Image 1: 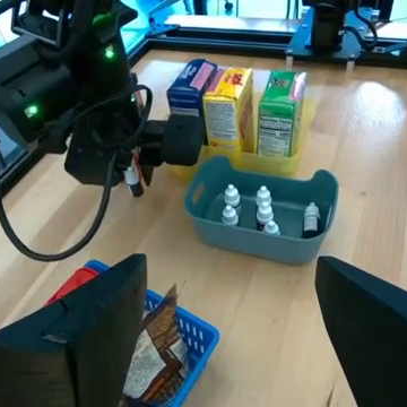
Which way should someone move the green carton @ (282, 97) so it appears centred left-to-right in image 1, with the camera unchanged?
Left.

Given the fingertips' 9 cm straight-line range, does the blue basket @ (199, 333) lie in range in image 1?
No.

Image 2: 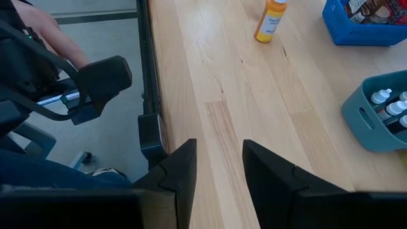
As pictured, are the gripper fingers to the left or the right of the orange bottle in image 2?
Left.

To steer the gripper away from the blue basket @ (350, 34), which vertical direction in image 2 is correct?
Down.

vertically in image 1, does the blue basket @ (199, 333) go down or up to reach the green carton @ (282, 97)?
Up.

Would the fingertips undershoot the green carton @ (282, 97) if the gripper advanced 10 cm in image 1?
Yes.

